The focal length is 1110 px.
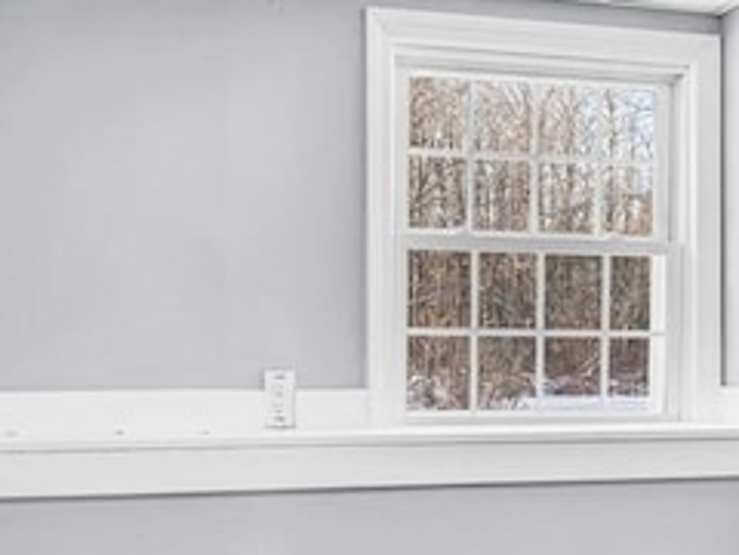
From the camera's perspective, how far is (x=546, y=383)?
2.85m

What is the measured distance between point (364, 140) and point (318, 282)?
358mm

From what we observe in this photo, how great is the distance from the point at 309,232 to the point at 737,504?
1.21 m

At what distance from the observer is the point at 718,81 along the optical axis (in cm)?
292

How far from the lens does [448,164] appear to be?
9.28 ft

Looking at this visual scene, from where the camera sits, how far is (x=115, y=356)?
98.3 inches

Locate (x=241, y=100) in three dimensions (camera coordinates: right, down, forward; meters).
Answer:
(-0.29, -0.40, 2.61)

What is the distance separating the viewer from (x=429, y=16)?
274 centimetres

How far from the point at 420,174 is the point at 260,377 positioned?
2.17 ft

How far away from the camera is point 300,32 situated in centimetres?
266

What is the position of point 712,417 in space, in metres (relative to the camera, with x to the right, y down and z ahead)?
(0.89, 0.36, 2.84)

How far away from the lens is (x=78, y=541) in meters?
2.28

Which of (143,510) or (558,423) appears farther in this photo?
(558,423)

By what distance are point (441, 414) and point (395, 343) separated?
22cm

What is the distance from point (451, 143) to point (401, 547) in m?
1.03

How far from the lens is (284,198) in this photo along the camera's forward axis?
263cm

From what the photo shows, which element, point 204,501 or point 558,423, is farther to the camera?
point 558,423

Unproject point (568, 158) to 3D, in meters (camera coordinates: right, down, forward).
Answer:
(0.52, -0.30, 2.92)

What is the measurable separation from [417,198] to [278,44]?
50 centimetres

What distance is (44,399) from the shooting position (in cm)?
244
